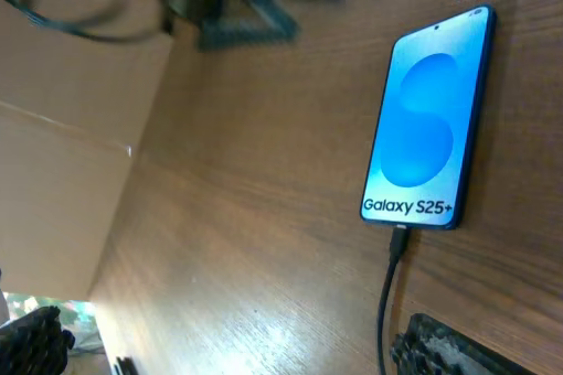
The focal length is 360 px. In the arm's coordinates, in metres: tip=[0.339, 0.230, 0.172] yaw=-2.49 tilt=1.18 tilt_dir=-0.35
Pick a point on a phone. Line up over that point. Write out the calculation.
Phone: at (422, 147)
Spot straight below the gripper: (506, 354)
Offset right in the picture ≈ -0.010 m
Offset up in the picture ≈ 0.137 m
Picture right, in the arm's axes = (cos(yaw), sin(yaw)) = (cos(-2.49), sin(-2.49)) = (-0.795, -0.606)
Picture up, in the arm's axes = (-sin(yaw), cos(yaw)) = (0.606, -0.795)
Move = offset right * picture right + offset up * picture up = -0.010 * (-0.795, -0.606) + 0.137 * (0.606, -0.795) = (0.091, -0.103) m
New position = tip + move = (0.339, 0.230) + (0.091, -0.103) = (0.430, 0.127) m
Length of the move = sqrt(0.091^2 + (-0.103)^2) = 0.137 m
Lined up before moving (within 0.02 m)? 0.137 >= 0.02, so no
